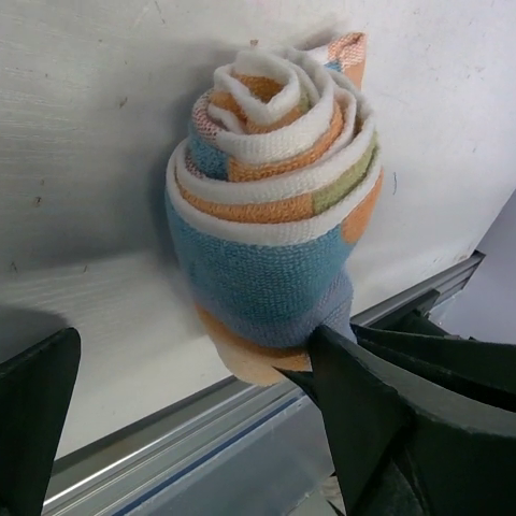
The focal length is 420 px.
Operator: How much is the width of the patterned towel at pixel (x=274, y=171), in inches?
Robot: 2.3 inches.
